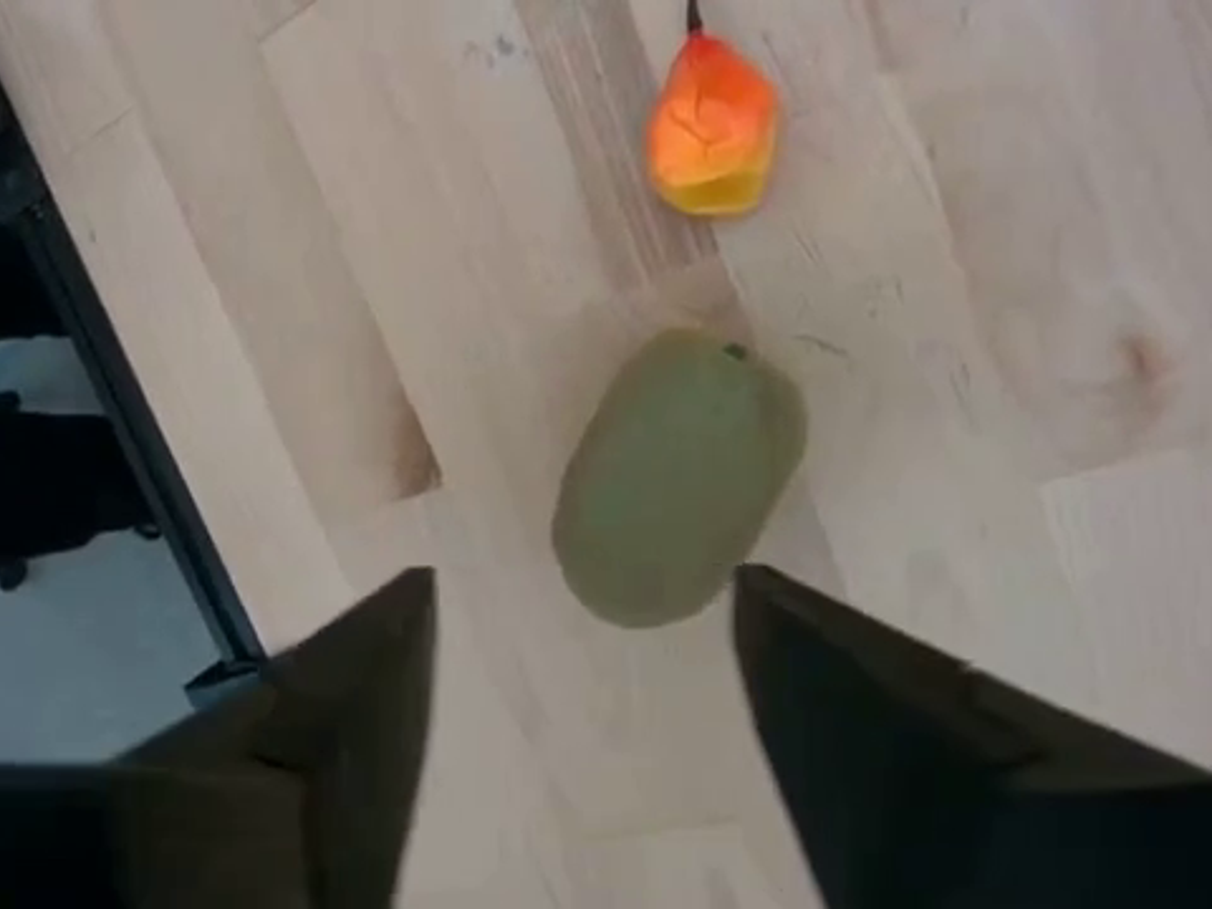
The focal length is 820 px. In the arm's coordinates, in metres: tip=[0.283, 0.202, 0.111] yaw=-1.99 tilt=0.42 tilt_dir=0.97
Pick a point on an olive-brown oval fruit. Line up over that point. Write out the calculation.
Olive-brown oval fruit: at (688, 455)
Going straight down, the gripper lands at: (679, 473)
Gap right in the image: about 0.001 m
Gap up in the image: about 0.004 m
Image right, in the arm's axes = (cos(yaw), sin(yaw)) = (cos(-1.99), sin(-1.99)) = (-0.407, -0.913)
Image up, in the arm's axes = (-sin(yaw), cos(yaw)) = (0.913, -0.407)
Move = gap right * image right + gap up * image up = 0.001 * (-0.407, -0.913) + 0.004 * (0.913, -0.407) = (0.003, -0.003) m
Goal = tip + move = (0.283, 0.202) + (0.003, -0.003) = (0.286, 0.199) m
Distance to move = sqrt(0.003^2 + (-0.003)^2) = 0.004 m
Lined up to begin with (within 0.02 m)? 0.004 < 0.02, so yes
